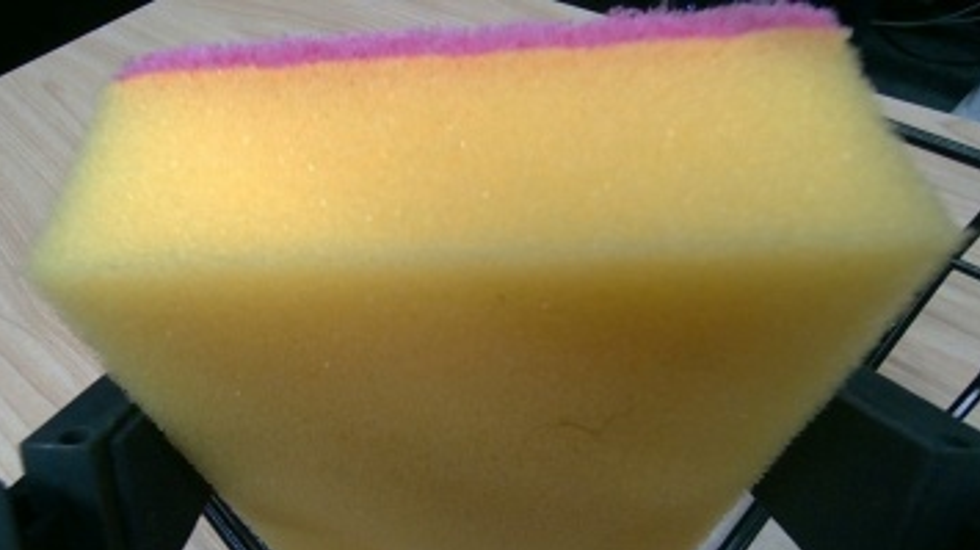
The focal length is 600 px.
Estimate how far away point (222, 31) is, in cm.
38.5
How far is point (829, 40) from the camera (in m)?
0.042
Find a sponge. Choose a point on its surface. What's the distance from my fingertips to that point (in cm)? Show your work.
Where the fingertips would meet: pixel (474, 366), depth ≈ 11.2 cm
Sponge: pixel (492, 316), depth ≈ 4.2 cm
Forward = object depth − fingertip depth = 4.2 − 11.2 = -7.0 cm
Right of the fingertips ≈ -0.4 cm
Down from the fingertips ≈ -0.8 cm
Straight-line distance = √(forward² + right² + down²) = √((-7.0)² + (-0.4)² + (-0.8)²) = 7.1 cm
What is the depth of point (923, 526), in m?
0.064
